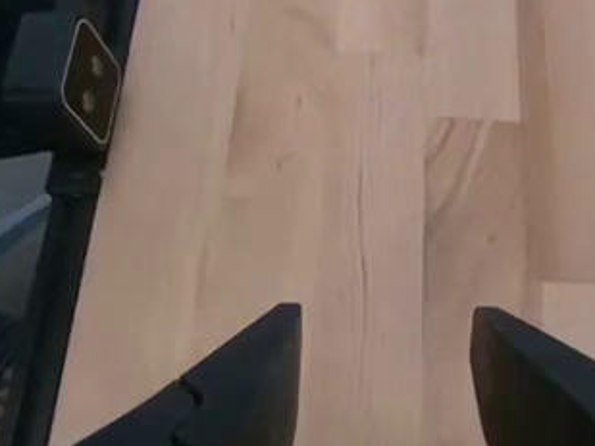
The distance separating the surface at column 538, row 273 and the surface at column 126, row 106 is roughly 21.0 centimetres.
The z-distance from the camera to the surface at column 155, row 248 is 28.5 centimetres.
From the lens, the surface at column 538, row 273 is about 27.1 centimetres away.
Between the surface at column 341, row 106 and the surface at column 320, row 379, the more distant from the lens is the surface at column 341, row 106.
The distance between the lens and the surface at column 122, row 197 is 29.5 centimetres.
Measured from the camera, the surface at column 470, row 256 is 27.6 centimetres away.
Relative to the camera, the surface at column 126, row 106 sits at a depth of 31.1 centimetres.
